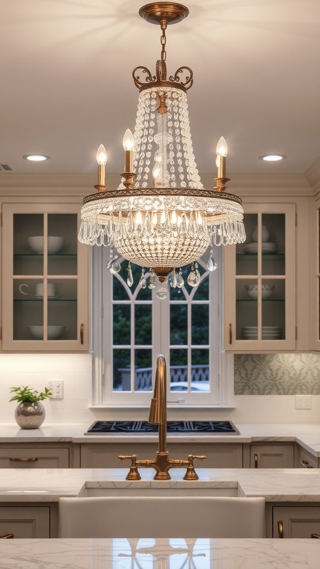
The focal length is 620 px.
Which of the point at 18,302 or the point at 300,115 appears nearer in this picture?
the point at 300,115

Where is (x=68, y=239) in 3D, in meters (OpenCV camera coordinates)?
(-0.61, -0.30, 4.09)

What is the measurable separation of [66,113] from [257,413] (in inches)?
99.1

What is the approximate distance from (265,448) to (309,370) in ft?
2.64

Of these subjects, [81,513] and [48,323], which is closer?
[81,513]

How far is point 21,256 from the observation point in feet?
13.4

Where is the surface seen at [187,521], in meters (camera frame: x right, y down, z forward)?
(0.09, 0.78, 2.05)

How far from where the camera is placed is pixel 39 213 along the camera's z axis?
4.07 meters

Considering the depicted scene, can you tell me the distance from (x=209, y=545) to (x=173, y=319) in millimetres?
2919

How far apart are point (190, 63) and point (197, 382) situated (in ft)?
8.85

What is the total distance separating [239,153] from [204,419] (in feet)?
6.18

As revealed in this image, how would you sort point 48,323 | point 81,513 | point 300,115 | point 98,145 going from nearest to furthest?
1. point 81,513
2. point 300,115
3. point 98,145
4. point 48,323

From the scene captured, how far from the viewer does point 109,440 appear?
12.2 ft

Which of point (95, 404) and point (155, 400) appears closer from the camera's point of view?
point (155, 400)

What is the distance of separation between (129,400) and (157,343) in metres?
0.46

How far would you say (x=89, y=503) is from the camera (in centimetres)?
203

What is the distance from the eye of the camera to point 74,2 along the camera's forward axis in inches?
71.4

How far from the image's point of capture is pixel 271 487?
2219 mm

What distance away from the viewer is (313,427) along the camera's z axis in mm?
4121

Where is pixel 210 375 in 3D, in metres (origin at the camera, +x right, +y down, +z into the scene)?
(0.37, 0.66, 4.50)

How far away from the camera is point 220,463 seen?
3750 millimetres

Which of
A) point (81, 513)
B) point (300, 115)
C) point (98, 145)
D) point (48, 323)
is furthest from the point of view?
point (48, 323)

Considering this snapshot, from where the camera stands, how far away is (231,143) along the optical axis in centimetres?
331
